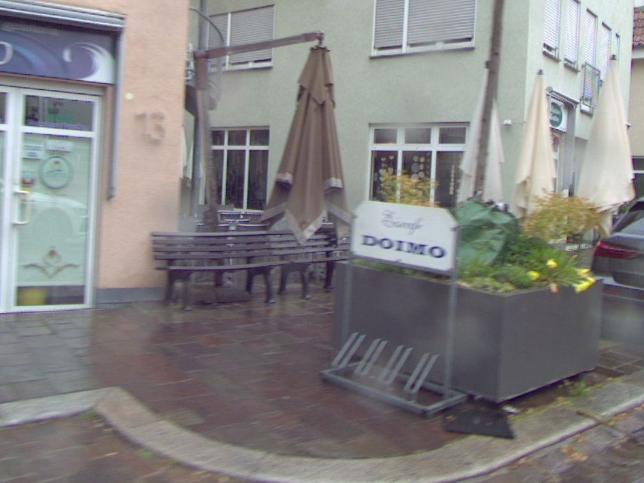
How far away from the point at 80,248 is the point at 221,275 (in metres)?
2.07

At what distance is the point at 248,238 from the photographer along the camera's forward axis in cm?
860

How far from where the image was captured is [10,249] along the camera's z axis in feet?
21.5

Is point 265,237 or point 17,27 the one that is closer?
point 17,27

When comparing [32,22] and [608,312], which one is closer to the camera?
[32,22]

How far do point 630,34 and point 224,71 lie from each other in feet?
46.1

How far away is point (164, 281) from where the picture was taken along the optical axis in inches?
291

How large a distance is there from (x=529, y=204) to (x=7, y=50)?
16.2ft

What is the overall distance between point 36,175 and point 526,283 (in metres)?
4.77

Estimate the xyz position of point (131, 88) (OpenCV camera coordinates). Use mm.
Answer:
(-2044, -1571, 6882)

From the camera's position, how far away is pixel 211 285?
7.39m

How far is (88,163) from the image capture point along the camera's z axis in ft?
22.5

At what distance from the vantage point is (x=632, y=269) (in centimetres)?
671

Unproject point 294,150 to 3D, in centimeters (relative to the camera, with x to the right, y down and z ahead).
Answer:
(-37, -111, 842)

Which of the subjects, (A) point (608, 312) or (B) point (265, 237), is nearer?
(A) point (608, 312)

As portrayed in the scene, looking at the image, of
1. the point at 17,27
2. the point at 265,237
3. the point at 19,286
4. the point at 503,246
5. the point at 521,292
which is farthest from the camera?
the point at 265,237

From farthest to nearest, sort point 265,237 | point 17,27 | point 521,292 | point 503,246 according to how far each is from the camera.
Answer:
1. point 265,237
2. point 17,27
3. point 503,246
4. point 521,292

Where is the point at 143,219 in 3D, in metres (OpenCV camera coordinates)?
(-1.95, -0.23, 7.12)

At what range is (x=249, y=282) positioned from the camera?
831cm

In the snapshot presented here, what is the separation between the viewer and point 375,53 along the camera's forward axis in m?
13.9

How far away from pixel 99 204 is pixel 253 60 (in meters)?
9.84

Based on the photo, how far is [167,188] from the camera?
724cm

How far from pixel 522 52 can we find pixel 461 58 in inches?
43.8
